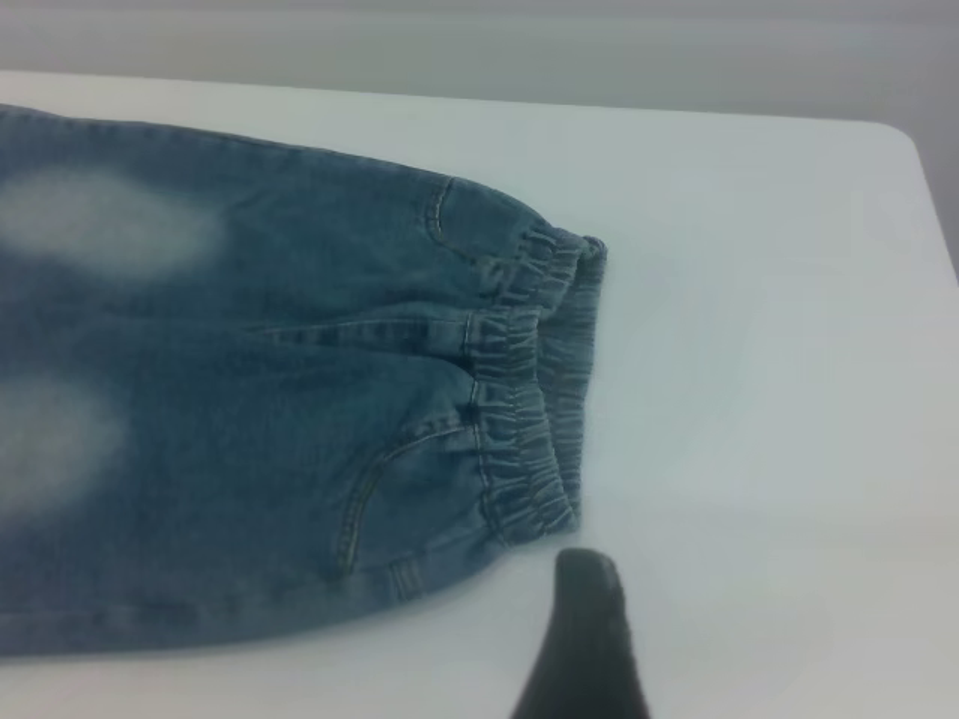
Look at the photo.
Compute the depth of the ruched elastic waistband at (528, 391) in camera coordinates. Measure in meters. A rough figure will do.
0.52 m.
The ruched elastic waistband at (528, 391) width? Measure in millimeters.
64 mm.
